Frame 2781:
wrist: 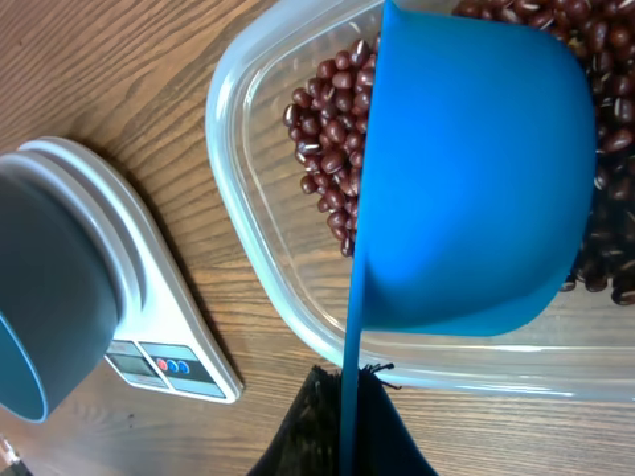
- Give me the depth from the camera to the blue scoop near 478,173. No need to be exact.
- Close to 9 cm.
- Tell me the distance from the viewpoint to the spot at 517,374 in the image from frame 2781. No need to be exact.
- The camera is 20 cm from the spot at 517,374 in the image from frame 2781.
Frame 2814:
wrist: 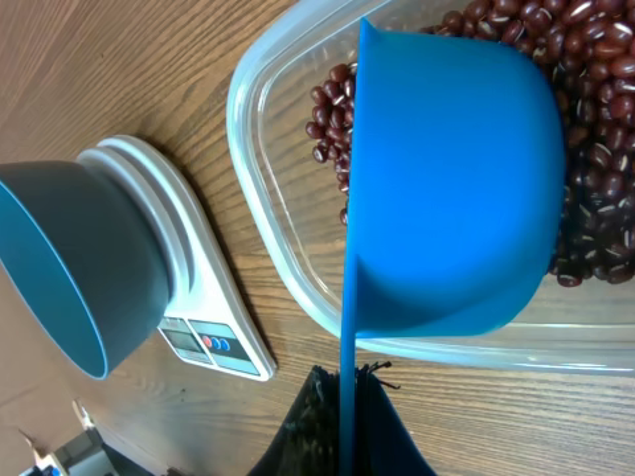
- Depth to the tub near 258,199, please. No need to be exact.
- I'd say 17 cm.
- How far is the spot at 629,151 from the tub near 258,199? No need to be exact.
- The distance is about 12 cm.
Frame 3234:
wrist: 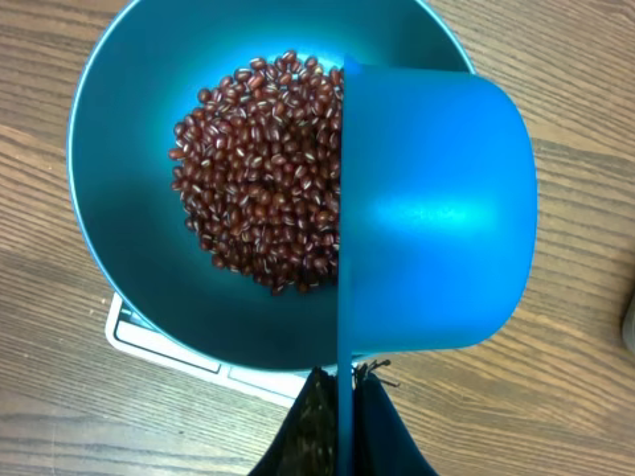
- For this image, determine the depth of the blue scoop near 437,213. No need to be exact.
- Close to 10 cm.
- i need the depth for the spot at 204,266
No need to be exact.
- The depth is 22 cm.
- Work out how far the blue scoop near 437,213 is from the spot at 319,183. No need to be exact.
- About 12 cm.
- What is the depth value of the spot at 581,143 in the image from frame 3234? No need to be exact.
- Roughly 26 cm.
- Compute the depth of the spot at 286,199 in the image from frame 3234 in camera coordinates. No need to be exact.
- It's roughly 21 cm from the lens.
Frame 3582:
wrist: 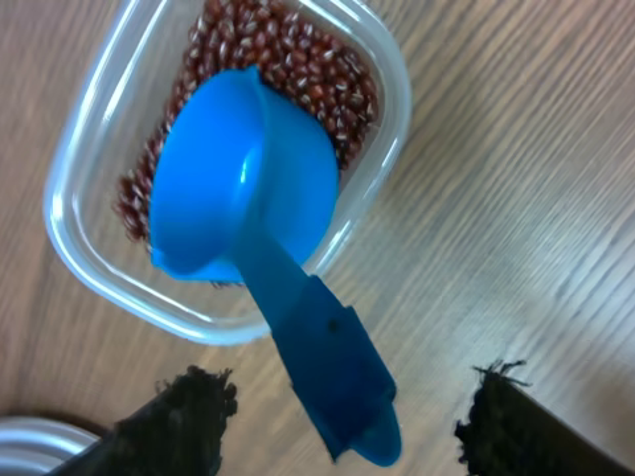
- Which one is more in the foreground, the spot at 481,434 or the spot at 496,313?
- The spot at 481,434 is closer to the camera.
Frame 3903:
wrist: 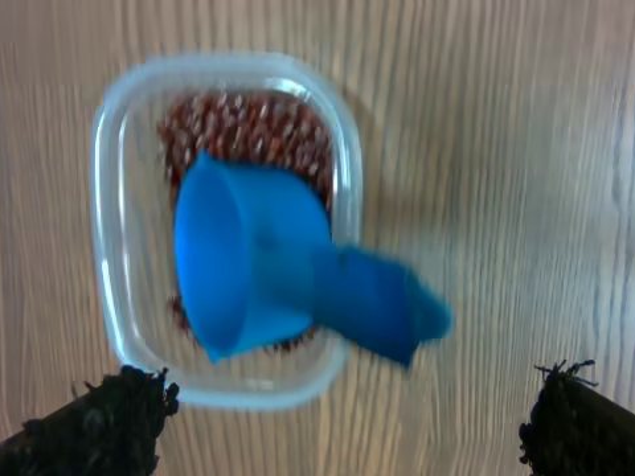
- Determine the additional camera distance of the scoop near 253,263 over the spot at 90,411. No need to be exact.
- I'd say 9 cm.
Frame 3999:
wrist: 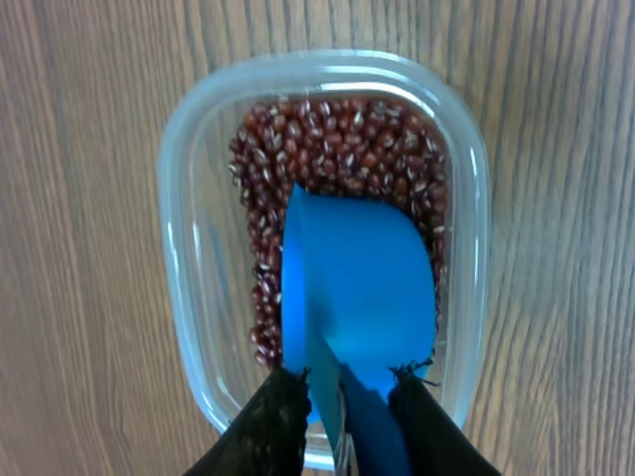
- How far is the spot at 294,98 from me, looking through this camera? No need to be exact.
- That's 17 cm.
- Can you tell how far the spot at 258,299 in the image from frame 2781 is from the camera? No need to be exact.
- About 28 cm from the camera.
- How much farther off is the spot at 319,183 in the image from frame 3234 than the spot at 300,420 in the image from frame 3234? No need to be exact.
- 14 cm farther.
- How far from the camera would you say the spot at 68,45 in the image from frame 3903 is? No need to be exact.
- I'd say 26 cm.
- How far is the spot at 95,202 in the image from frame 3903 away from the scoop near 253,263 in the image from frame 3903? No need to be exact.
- It comes to 9 cm.
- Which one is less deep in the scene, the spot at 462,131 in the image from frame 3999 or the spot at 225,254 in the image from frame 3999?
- That's the spot at 462,131 in the image from frame 3999.
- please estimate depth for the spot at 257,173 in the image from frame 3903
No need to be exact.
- The camera is 20 cm from the spot at 257,173 in the image from frame 3903.
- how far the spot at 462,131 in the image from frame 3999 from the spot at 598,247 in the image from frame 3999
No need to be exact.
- 12 cm or so.
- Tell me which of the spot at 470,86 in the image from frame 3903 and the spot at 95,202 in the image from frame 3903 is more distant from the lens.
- I think the spot at 470,86 in the image from frame 3903.
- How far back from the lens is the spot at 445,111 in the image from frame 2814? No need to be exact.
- I'd estimate 10 cm.
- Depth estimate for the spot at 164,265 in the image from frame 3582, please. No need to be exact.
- 18 cm.
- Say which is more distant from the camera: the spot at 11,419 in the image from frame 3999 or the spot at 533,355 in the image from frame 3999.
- The spot at 11,419 in the image from frame 3999 is more distant.
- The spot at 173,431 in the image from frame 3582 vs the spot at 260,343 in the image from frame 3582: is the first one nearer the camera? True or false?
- True
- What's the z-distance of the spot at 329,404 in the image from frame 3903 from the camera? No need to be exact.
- That's 28 cm.
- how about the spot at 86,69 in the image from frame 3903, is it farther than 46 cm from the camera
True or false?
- False
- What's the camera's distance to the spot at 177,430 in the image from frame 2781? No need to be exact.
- The spot at 177,430 in the image from frame 2781 sits about 44 cm away.
